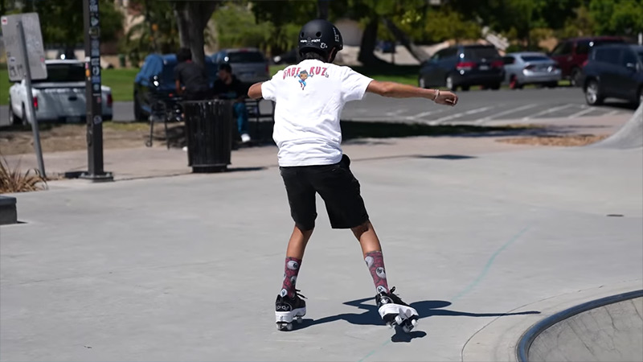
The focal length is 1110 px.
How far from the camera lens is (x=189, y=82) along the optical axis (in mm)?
18125

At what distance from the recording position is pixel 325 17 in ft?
75.7

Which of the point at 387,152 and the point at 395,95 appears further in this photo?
the point at 387,152

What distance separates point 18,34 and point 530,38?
6367 cm

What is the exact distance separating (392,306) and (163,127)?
1665cm

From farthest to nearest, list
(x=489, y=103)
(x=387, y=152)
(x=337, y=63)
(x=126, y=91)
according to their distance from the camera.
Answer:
1. (x=337, y=63)
2. (x=126, y=91)
3. (x=489, y=103)
4. (x=387, y=152)

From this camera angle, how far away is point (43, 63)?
1447cm

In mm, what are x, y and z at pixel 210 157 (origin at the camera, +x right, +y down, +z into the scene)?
(-1471, -313, 14656)

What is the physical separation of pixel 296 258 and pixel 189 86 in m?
11.8

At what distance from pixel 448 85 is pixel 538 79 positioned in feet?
10.7

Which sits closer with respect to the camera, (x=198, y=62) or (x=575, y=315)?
(x=575, y=315)

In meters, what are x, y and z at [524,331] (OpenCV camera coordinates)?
(1.19, 0.88, 6.48)

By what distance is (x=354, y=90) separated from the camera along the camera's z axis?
6.37 metres

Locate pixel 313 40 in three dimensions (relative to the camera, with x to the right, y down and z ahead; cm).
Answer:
(-4, -82, 646)

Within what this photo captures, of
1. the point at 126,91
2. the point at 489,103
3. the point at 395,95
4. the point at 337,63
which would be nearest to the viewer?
the point at 395,95

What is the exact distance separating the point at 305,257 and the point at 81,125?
13.9 metres

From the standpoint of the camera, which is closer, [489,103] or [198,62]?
[198,62]

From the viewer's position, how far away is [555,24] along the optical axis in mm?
62438

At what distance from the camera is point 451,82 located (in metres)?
40.2

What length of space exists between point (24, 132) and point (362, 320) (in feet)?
50.5

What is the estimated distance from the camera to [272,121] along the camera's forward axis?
982 inches

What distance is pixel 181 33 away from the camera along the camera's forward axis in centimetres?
2106

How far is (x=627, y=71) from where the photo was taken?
95.7ft
